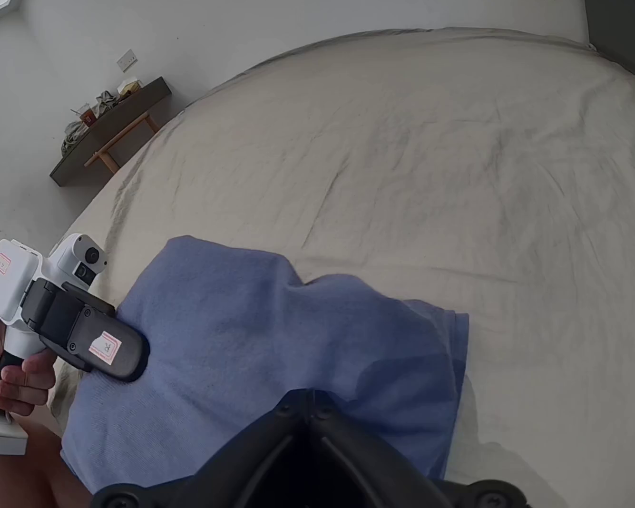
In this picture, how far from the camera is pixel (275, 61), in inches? About 44.3 inches
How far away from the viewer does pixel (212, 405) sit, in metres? About 0.108 metres
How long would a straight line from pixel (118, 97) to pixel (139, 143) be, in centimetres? About 34.3 centimetres
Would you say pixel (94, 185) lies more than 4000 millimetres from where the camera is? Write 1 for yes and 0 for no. 0
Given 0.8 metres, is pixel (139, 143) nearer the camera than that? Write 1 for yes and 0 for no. 0
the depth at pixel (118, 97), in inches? About 45.2 inches
